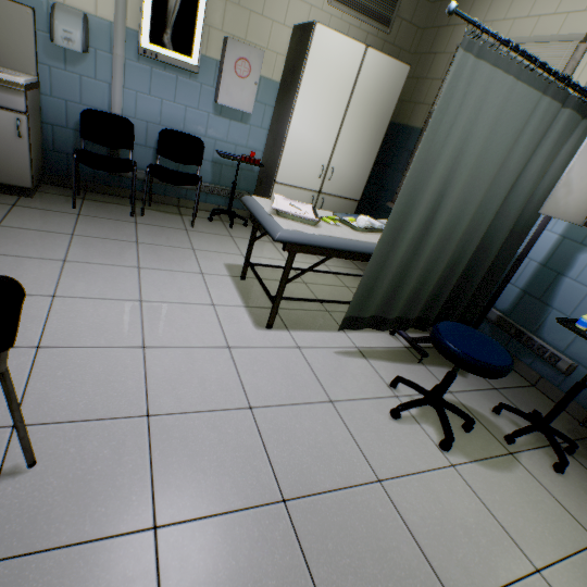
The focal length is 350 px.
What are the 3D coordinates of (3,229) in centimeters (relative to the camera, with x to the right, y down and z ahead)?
(-223, -48, 260)

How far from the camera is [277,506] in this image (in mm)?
1351

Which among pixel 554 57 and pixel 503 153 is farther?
pixel 554 57

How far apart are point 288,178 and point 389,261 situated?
2257mm

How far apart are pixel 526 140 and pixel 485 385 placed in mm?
1692

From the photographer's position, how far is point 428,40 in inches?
169

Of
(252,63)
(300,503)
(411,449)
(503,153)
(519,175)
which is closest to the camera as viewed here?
(300,503)

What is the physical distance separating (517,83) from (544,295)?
1.73m

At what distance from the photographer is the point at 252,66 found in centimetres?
374

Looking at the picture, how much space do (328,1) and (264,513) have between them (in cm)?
473

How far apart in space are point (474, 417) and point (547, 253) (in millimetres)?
1582

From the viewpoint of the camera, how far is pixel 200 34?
352 centimetres

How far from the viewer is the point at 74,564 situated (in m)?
0.99

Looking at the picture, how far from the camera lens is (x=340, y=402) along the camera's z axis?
2017 millimetres

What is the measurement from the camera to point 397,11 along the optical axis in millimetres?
4194

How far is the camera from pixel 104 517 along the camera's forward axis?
3.69 ft

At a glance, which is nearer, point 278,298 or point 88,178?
point 278,298

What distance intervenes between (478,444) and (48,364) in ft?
7.85

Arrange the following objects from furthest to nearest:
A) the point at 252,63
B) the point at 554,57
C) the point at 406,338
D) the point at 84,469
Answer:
the point at 252,63 > the point at 554,57 > the point at 406,338 > the point at 84,469

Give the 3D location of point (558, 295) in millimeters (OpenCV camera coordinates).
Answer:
(2083, 24, 2852)

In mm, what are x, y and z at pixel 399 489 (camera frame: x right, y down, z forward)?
(493, 922, 1603)

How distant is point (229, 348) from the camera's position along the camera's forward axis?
2.15 metres

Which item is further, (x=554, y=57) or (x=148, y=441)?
(x=554, y=57)
